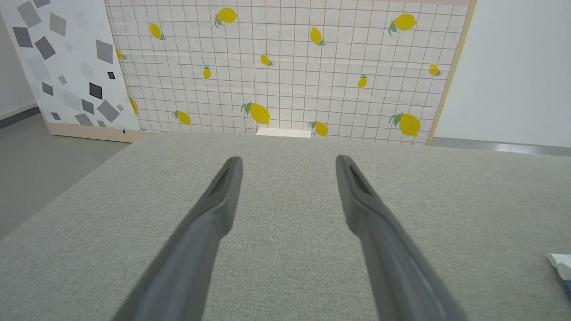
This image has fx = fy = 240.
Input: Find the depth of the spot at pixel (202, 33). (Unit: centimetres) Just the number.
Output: 82.5
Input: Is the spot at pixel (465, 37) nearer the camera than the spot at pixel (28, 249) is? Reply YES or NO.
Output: NO.
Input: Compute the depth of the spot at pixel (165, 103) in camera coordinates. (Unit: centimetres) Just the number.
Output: 99.7
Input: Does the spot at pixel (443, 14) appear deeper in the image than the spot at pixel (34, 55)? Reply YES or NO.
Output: NO.
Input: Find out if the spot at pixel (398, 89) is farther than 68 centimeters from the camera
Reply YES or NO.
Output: YES.
